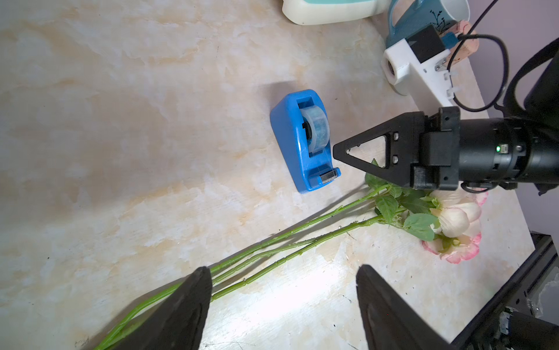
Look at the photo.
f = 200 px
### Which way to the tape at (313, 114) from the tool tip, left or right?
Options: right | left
right

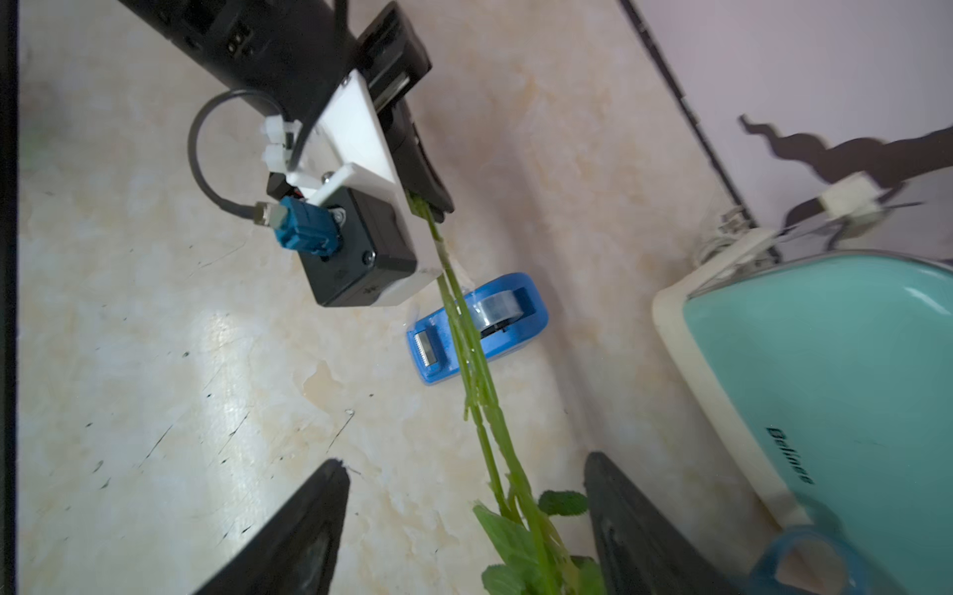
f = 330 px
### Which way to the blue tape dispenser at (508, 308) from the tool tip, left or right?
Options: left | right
right

